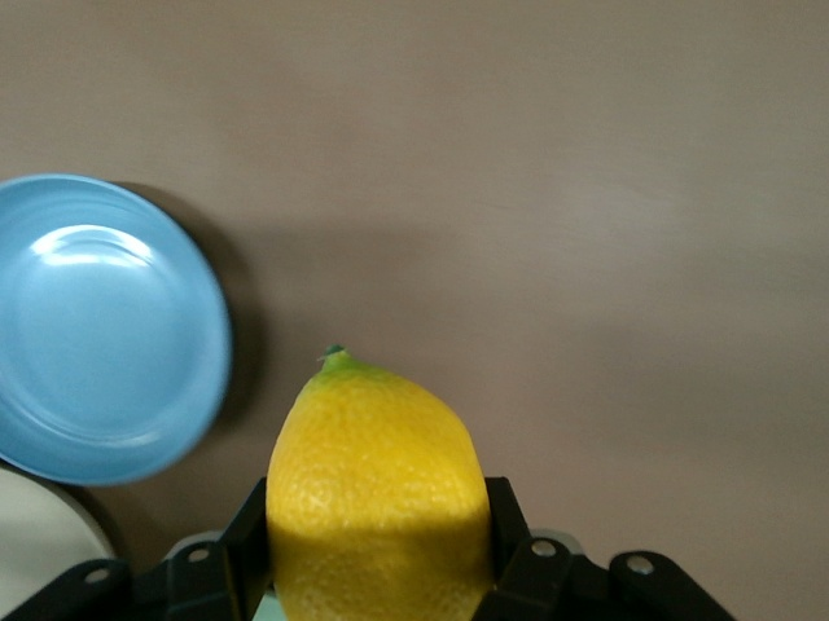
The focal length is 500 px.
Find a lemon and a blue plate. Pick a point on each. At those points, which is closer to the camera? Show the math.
Lemon: at (378, 505), depth ≈ 10.7 cm
Blue plate: at (117, 356), depth ≈ 33.0 cm
Compare the depths: 10.7 < 33.0
Closer to the camera: lemon
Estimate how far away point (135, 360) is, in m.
0.328
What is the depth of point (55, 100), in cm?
31.0
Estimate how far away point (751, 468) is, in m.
0.330
